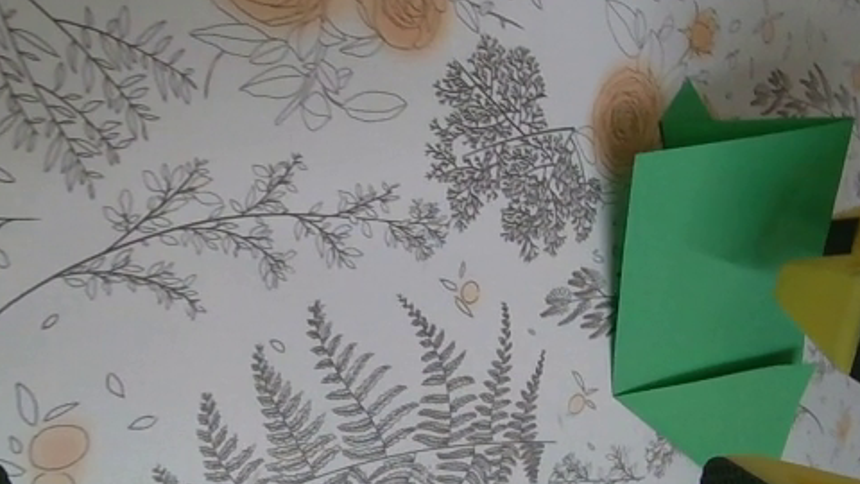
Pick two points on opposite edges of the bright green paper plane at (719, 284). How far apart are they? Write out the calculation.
True size ≈ 14.3 cm
Edges: (691, 458), (747, 120)
Size in pixels = sqrt((747 - 691)^2 + (458 - 120)^2) = 343 px
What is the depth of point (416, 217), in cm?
20.6
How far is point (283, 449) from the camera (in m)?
0.192
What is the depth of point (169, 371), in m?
0.172
